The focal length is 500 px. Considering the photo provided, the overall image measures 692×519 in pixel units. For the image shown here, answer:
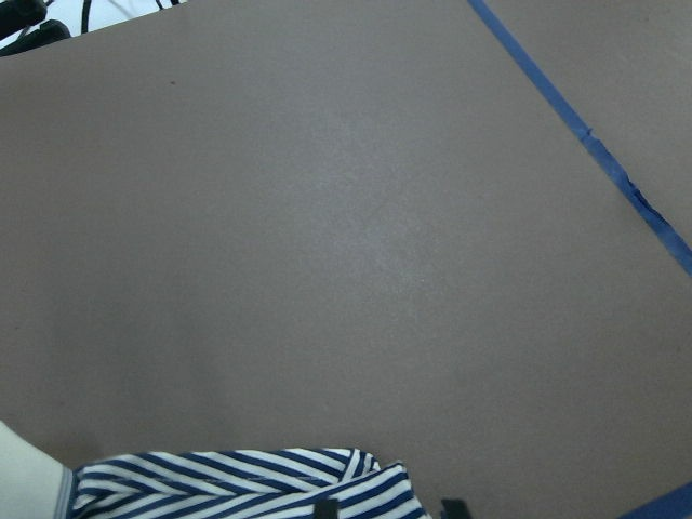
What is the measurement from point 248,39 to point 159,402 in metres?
0.25

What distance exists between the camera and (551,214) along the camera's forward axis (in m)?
0.27

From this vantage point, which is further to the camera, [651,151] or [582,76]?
[582,76]

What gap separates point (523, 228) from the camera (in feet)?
0.86

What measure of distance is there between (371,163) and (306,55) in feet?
0.33

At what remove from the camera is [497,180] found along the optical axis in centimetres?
27.8

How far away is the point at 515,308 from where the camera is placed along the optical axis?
0.24 meters

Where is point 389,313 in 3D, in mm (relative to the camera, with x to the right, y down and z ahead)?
(21, 27, 245)

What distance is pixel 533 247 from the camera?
25.7cm

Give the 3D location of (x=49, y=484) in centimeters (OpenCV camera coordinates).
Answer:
(-12.4, 9.4, 20.6)

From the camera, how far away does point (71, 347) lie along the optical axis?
245 mm

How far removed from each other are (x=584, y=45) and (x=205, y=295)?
283 mm

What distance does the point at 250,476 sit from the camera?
0.21 metres

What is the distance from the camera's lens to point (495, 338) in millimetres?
236

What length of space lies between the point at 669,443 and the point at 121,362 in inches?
9.74

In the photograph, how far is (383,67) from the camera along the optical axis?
0.33 m

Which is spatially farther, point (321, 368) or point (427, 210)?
point (427, 210)

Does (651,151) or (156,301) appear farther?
(651,151)

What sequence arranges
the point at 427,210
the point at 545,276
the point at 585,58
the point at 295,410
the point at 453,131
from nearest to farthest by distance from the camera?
the point at 295,410 < the point at 545,276 < the point at 427,210 < the point at 453,131 < the point at 585,58

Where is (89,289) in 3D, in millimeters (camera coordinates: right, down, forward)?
(-134, 16, 260)

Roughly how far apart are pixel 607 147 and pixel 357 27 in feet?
0.59

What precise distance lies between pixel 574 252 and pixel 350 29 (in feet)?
0.69

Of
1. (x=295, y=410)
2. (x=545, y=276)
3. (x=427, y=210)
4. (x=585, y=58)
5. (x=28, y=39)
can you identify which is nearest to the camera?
(x=295, y=410)
